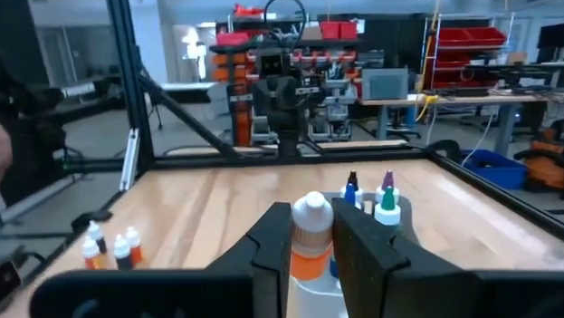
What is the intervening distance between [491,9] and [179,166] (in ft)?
18.455

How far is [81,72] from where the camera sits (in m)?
4.397

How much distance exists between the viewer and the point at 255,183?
643 mm

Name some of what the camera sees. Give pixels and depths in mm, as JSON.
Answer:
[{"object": "small dropper bottle", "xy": [310, 232], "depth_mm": 96}]

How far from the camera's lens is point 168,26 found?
450.8 centimetres

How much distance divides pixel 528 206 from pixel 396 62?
3.630 meters

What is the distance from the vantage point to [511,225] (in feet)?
1.523

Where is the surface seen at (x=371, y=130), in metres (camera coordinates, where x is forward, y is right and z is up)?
(3.530, 1.077, 0.348)

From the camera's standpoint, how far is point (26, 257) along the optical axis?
37.8 centimetres

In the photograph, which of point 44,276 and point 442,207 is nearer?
point 44,276

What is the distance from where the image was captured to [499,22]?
4370 mm

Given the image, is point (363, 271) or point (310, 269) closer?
point (363, 271)

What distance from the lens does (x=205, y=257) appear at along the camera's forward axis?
0.407 metres

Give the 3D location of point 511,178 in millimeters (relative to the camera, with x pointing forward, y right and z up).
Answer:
(2343, 1852, -153)

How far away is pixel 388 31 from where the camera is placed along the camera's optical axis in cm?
367.0

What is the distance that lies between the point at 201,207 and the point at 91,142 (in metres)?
3.522

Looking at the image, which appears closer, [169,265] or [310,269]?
[310,269]

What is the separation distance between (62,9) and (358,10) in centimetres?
430.2
